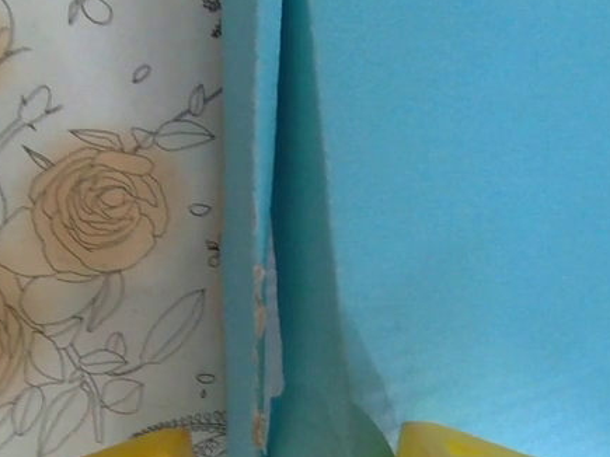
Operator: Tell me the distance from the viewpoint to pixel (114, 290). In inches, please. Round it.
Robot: Its depth is about 4 in.
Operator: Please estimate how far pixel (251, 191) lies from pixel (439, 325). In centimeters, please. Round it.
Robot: Close to 6 cm.
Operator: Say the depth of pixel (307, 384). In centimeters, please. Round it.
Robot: It's about 11 cm away.
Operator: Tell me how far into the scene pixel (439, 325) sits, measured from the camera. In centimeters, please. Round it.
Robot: The camera is 13 cm from pixel (439, 325).
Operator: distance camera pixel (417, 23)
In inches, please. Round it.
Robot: The depth is 5 in.
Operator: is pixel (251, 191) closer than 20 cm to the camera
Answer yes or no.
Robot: yes
